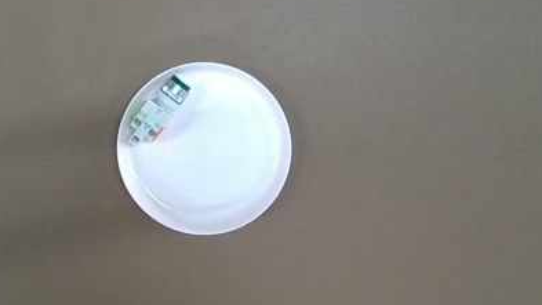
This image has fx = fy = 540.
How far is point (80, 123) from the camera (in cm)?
57.5
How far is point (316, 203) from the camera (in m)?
0.600
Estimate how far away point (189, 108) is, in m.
0.574
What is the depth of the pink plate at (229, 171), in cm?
57.7
